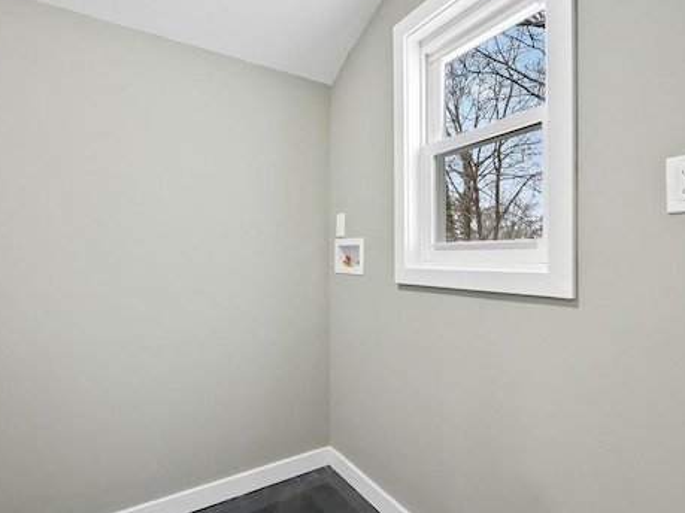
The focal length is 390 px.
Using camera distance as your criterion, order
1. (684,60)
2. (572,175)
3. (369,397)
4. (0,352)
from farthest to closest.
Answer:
(369,397) → (0,352) → (572,175) → (684,60)

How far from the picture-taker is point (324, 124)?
7.13 feet

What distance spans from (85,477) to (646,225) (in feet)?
6.92

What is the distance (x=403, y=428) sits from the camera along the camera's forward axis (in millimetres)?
1626

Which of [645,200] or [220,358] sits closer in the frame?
[645,200]

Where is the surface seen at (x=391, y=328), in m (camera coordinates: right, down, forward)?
(0.22, 0.32, 1.69)

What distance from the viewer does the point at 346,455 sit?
2.01 m

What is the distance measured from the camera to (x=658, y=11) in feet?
2.87

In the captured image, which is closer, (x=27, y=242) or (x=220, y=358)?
(x=27, y=242)

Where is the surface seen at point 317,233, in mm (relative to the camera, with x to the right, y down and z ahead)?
(-133, -121, 2139)

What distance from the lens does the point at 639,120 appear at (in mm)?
903

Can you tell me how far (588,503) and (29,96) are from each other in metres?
2.26

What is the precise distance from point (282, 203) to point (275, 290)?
1.47ft

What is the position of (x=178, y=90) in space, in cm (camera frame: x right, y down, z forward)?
(-72, -73, 179)

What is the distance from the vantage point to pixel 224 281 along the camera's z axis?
1886 mm

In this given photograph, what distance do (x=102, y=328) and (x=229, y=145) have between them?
0.97 m

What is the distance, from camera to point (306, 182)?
6.91 feet

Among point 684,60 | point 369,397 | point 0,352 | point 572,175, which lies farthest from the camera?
point 369,397

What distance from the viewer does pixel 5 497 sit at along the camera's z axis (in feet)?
4.77

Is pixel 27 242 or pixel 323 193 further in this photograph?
pixel 323 193

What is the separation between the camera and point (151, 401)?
172cm

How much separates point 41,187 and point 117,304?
1.70 feet

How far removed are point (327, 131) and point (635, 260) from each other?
1.65 meters
